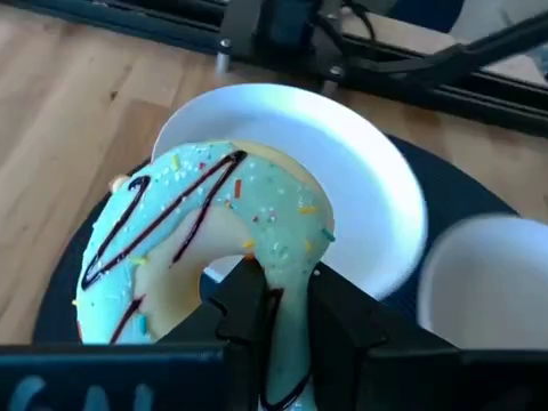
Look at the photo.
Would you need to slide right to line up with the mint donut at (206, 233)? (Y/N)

N

